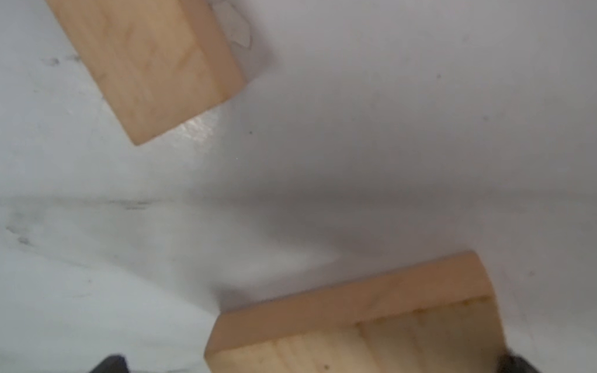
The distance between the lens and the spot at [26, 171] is 0.11 m.
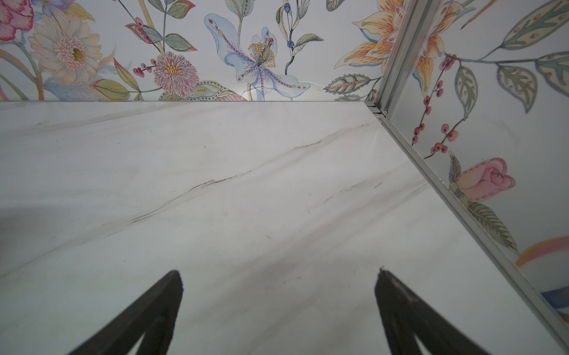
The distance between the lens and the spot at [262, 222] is 0.22 m.
